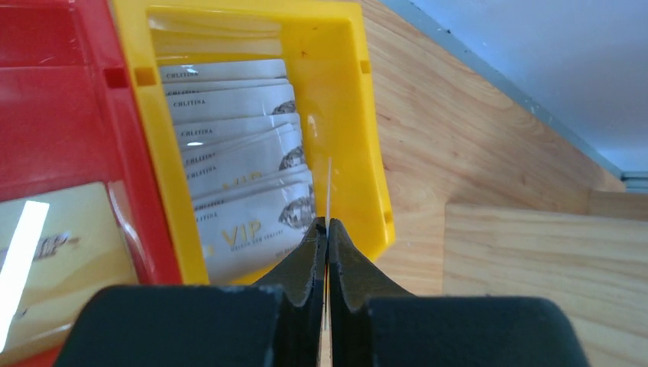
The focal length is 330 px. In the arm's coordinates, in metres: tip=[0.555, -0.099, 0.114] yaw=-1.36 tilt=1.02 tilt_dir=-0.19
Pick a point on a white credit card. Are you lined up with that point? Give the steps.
White credit card: at (248, 102)
Where the gripper would land if lowered vertically: (257, 213)
Error right in the image ~ -0.008 m
Error up in the image ~ 0.073 m
Image right, in the arm's axes = (cos(yaw), sin(yaw)) = (cos(-1.36), sin(-1.36)) = (0.209, -0.978)
Image up, in the arm's axes = (-sin(yaw), cos(yaw)) = (0.978, 0.209)
Move = error right * image right + error up * image up = -0.008 * (0.209, -0.978) + 0.073 * (0.978, 0.209) = (0.070, 0.023) m
Goal = tip + move = (0.555, -0.099) + (0.070, 0.023) = (0.625, -0.076) m
Length of the move = sqrt(0.070**2 + 0.023**2) = 0.074 m
Lined up (within 0.02 m)? 0.074 >= 0.02, so no
